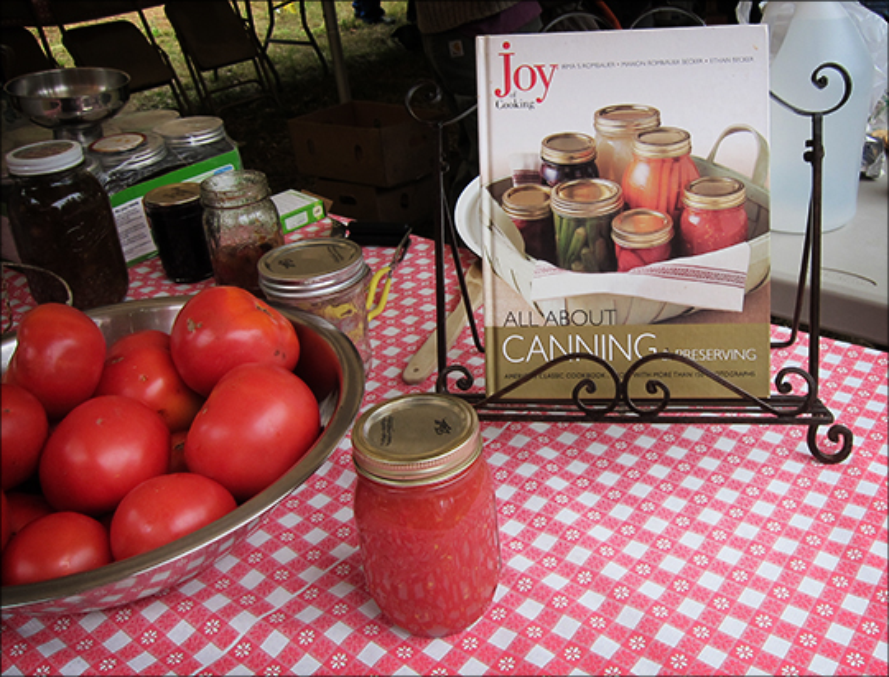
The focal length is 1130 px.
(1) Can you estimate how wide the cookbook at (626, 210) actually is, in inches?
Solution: 7.6
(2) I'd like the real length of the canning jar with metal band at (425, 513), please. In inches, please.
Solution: 5.2
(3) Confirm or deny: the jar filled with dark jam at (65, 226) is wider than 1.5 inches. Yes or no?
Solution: Yes
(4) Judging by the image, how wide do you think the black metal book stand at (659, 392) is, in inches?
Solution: 10.2
